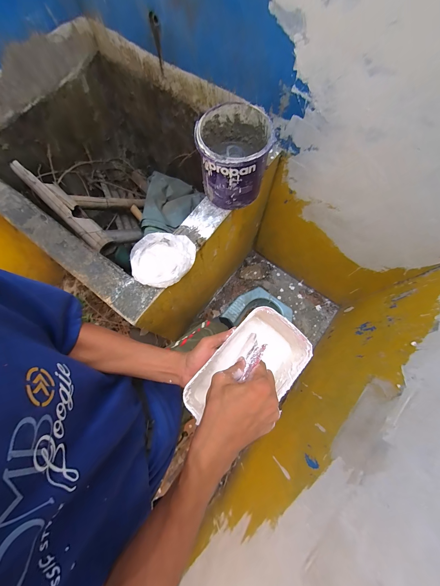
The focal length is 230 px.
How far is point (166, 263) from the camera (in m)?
0.603
